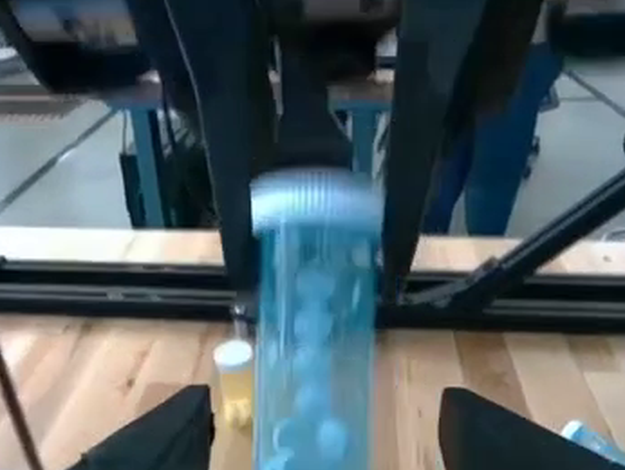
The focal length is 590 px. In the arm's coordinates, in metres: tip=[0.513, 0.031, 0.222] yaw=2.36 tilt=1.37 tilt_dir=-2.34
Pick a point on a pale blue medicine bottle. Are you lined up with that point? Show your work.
Pale blue medicine bottle: pixel (309, 353)
Where the gripper would land if lowered straight down: (337, 462)
Error right in the picture ≈ -0.004 m
Error up in the picture ≈ 0.014 m
Picture right, in the arm's axes = (cos(yaw), sin(yaw)) = (cos(2.36), sin(2.36)) = (-0.710, 0.704)
Picture up, in the arm's axes = (-sin(yaw), cos(yaw)) = (-0.704, -0.710)
Move = error right × picture right + error up × picture up = -0.004 × (-0.710, 0.704) + 0.014 × (-0.704, -0.710) = (-0.007, -0.013) m
Target = tip + move = (0.513, 0.031) + (-0.007, -0.013) = (0.506, 0.018) m
Distance to move = √((-0.007)² + (-0.013)²) = 0.015 m
Lined up (within 0.02 m)? 0.015 < 0.02, so yes
